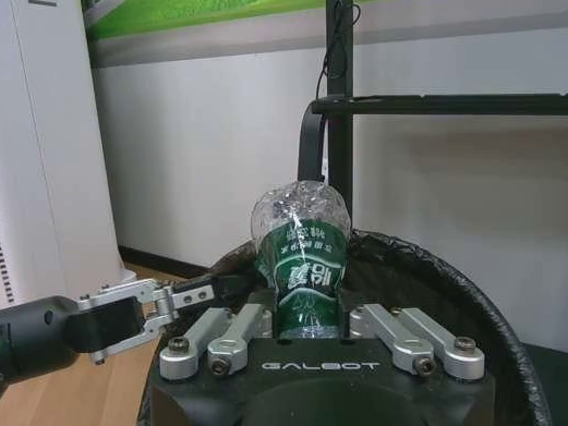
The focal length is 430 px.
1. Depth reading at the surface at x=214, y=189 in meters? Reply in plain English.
The camera is separated from the surface at x=214, y=189 by 1.25 metres.
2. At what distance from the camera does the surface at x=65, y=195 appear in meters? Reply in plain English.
The depth at the surface at x=65, y=195 is 1.02 metres.
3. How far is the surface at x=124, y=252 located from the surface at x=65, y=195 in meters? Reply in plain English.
From the surface at x=124, y=252 to the surface at x=65, y=195 it is 0.58 metres.
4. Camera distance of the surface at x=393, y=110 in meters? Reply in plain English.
The estimated depth of the surface at x=393, y=110 from the camera is 0.62 metres.
